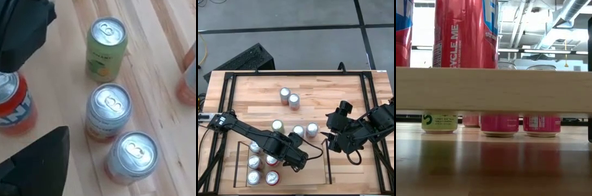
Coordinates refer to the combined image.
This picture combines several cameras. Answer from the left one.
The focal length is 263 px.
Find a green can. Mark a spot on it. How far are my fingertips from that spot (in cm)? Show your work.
Where the fingertips would meet: at (153, 139), depth ≈ 10.9 cm
Green can: at (106, 46), depth ≈ 40.4 cm
Ahead = object depth - fingertip depth = 40.4 - 10.9 = 29.5 cm
Right of the fingertips ≈ -4.4 cm
Down from the fingertips ≈ -9.2 cm
Distance = √(ahead² + right² + down²) = √(29.5² + (-4.4)² + (-9.2)²) = 31.2 cm
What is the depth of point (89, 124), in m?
0.402
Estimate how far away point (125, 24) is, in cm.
56.9
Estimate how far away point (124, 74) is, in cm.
52.2
